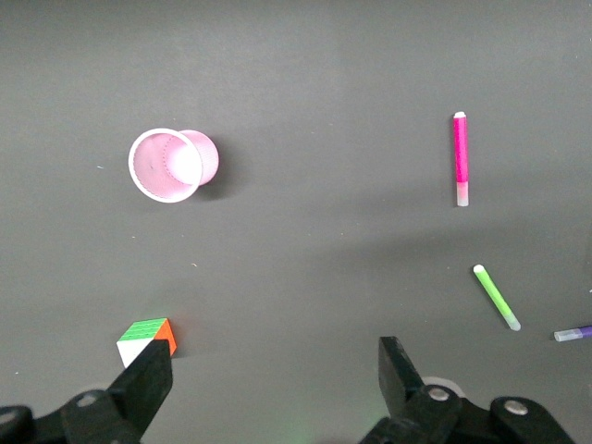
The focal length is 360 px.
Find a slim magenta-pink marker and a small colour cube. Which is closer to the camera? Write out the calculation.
Slim magenta-pink marker: at (461, 134), depth ≈ 49.1 cm
Small colour cube: at (142, 332), depth ≈ 56.4 cm
Comparison: 49.1 < 56.4
Closer: slim magenta-pink marker
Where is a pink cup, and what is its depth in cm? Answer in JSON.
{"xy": [171, 162], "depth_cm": 50.1}
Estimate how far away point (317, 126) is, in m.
0.503
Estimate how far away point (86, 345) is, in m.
0.624
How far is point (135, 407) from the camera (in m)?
0.120
